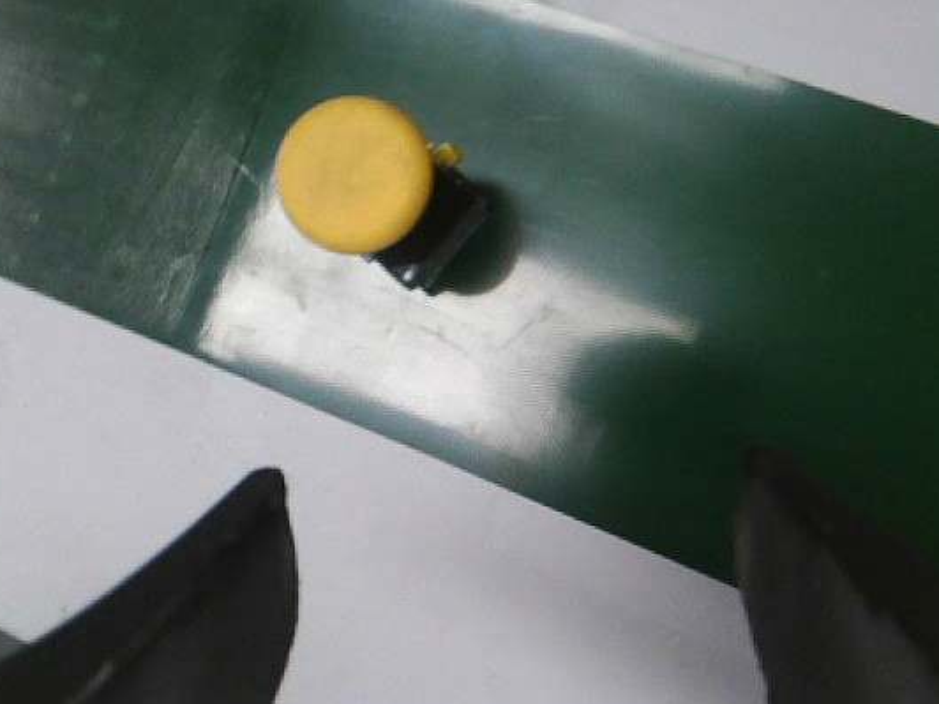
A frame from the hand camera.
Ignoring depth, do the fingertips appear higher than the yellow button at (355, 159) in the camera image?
no
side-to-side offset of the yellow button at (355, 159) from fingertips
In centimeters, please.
left: 3.6 cm
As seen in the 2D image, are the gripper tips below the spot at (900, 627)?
no
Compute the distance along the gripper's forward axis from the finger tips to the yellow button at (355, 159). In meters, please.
0.089 m
